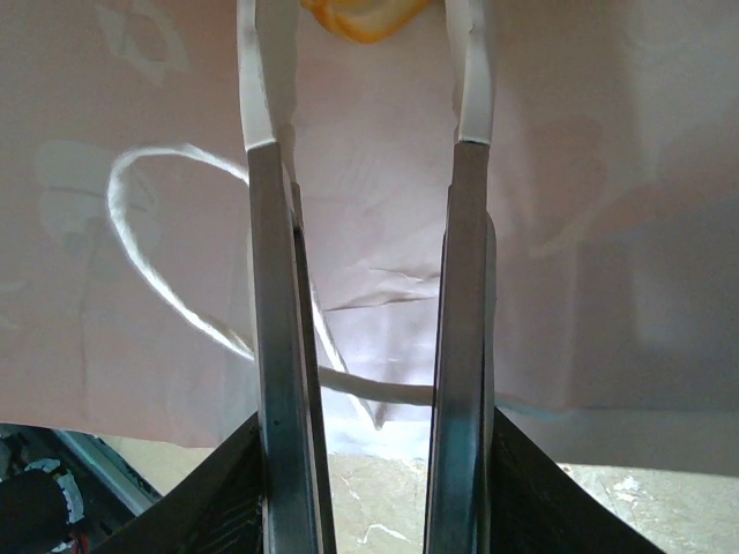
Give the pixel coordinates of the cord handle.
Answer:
[163,290]

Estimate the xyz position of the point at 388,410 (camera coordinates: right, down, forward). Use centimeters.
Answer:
(1.0, 7.1, 23.5)

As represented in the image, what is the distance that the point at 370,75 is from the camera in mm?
227

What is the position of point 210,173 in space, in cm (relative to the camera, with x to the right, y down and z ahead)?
(-9.3, -5.9, 26.4)

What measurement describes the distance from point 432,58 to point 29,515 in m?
0.395

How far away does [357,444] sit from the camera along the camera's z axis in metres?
0.246

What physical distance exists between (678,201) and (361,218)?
0.455 ft

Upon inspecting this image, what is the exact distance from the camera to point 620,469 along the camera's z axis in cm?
19.2

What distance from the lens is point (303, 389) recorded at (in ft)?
0.264

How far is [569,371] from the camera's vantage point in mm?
198

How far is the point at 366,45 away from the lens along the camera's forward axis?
0.227 metres

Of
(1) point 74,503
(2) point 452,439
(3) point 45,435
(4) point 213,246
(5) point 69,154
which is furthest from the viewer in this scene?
(3) point 45,435

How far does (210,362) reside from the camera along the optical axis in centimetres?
28.6

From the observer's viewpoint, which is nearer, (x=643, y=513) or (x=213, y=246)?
(x=643, y=513)

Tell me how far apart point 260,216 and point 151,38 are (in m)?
0.254

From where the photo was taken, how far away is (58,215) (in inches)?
12.48

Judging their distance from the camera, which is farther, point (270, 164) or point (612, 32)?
point (612, 32)
